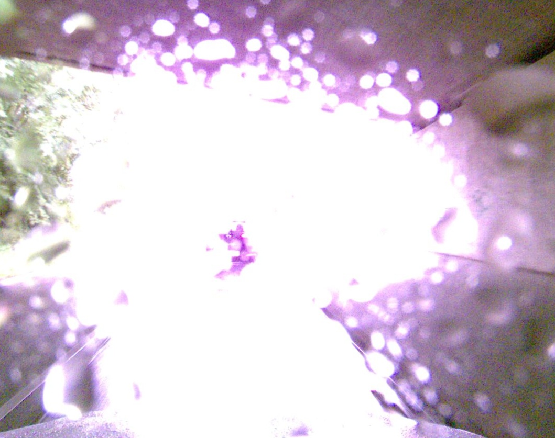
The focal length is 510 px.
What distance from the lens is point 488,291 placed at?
8.72 meters

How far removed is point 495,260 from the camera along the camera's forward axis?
12787 millimetres

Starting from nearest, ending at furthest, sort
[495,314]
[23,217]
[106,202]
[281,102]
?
1. [495,314]
2. [281,102]
3. [23,217]
4. [106,202]

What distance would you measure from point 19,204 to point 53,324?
14093 millimetres

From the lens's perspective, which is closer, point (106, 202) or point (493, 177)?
point (493, 177)

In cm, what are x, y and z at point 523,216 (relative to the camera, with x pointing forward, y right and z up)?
(1164, 517, 7)

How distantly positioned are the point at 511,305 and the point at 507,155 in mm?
5725

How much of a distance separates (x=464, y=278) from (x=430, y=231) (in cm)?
655

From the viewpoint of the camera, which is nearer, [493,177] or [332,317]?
[332,317]

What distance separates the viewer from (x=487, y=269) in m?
11.4

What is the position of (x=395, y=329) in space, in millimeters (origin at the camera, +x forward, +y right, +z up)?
(6217, 1334, -1284)

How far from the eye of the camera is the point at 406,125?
18.2 meters

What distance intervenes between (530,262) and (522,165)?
2.06m

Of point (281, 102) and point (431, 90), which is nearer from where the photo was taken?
point (431, 90)

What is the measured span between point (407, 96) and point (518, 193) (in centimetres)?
427

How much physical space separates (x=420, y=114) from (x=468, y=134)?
3085 millimetres

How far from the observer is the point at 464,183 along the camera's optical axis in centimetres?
1420

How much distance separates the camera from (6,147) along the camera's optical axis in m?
14.8

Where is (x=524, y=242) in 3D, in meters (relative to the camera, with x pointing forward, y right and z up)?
(11.67, 5.19, -0.47)

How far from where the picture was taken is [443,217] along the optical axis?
614 inches

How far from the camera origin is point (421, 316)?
688cm

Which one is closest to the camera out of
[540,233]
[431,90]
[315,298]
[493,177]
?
[315,298]

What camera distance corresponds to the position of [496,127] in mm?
12536
